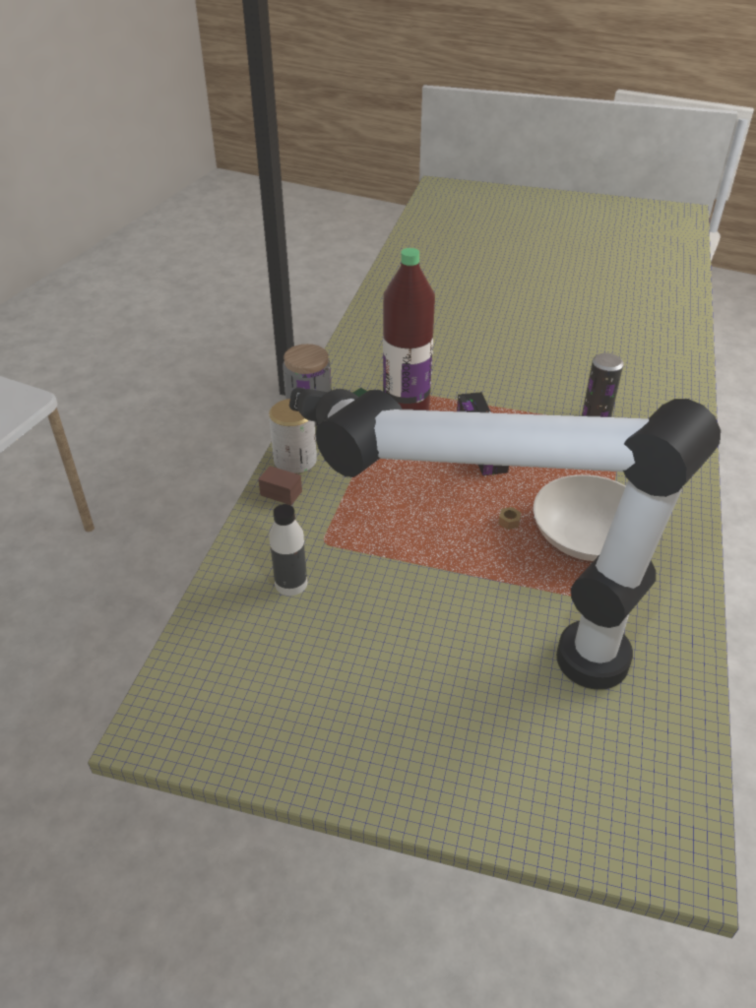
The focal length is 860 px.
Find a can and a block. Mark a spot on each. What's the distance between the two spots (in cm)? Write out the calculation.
Can: at (602, 385), depth ≈ 148.7 cm
Block: at (280, 485), depth ≈ 139.0 cm
Difference across the image ≈ 57.7 cm
Depth difference = 148.7 - 139.0 = 9.7 cm
Straight-line distance = sqrt(difference across the image^2 + depth difference^2) = sqrt(57.7^2 + 9.7^2) = 58.5 cm
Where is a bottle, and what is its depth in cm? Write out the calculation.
Position in the image: (287, 551)
Edges: (270, 551), (304, 547)
Size in the image = sqrt((304 - 270)^2 + (551 - 547)^2) = 34 px
Actual size ≈ 4.8 cm
Depth = focal length * actual size / size in the image = 860 * 4.8 / 34 = 121.4 cm
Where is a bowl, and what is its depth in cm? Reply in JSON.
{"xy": [578, 513], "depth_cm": 138.6}
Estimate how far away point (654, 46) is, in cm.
324.1
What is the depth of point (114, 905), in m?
1.697
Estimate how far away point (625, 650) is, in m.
1.147
